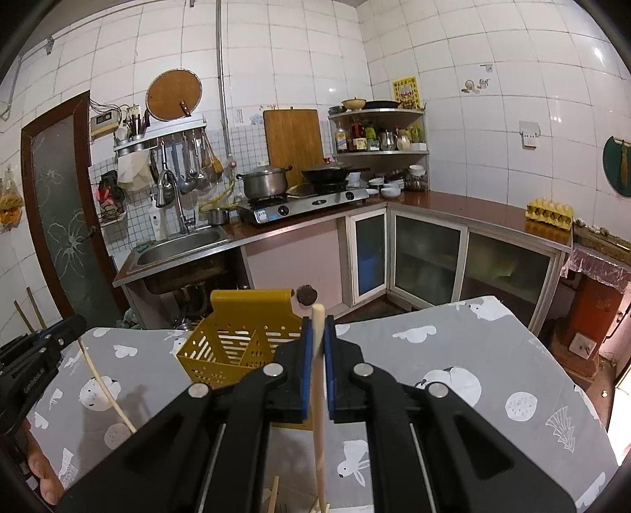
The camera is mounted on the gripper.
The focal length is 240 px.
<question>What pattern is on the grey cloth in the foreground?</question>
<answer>It has scattered white cartoon-like shapes, including animals and plants.</answer>
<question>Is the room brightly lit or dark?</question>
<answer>Brightly lit</answer>
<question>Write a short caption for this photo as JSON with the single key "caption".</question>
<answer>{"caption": "A gripper holds a wooden stick over a cloth-covered table in a white-tiled kitchen."}</answer>
<question>Tell me the distance between the camera and the spot at <199, 275>. Give it in m. No need to be exact. Tell me briefly.</question>
<answer>That's 1.0 metres.</answer>
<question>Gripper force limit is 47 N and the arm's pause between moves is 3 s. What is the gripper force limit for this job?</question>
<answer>47 N</answer>
<question>camera to the table near <473, 355> distance pls
Give it in m. No need to be exact. Tell me briefly.</question>
<answer>The camera is 0.3 metres from the table near <473, 355>.</answer>
